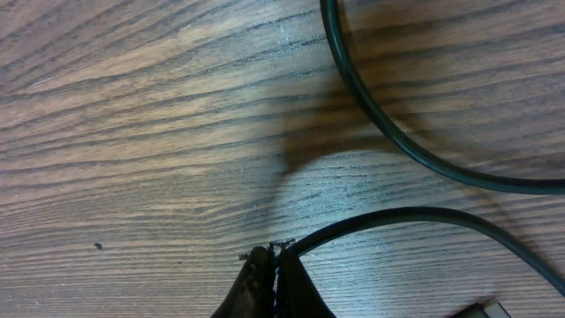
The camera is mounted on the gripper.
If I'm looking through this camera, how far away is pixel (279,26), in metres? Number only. 0.094
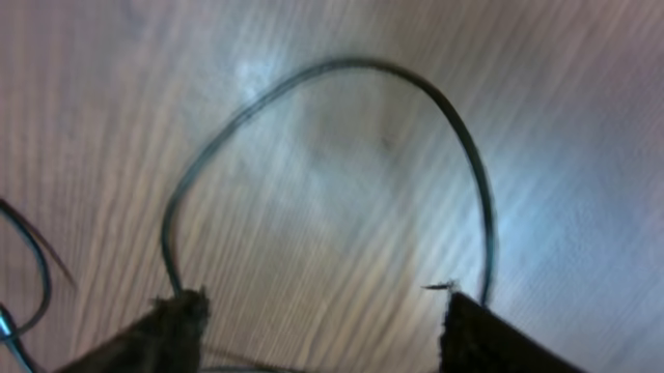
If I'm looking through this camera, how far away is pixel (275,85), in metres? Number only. 0.186
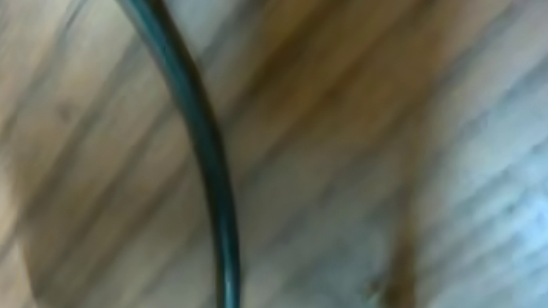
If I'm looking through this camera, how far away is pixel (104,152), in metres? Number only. 0.089
